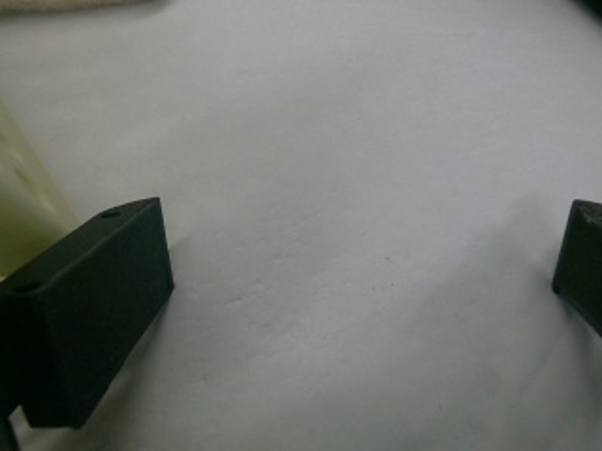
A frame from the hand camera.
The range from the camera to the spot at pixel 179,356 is 9 cm.
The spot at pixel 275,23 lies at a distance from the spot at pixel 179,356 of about 10 cm.
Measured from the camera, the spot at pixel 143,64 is 13 cm away.
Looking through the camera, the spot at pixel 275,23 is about 13 cm away.
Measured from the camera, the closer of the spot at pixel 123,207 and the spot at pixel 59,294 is the spot at pixel 59,294.
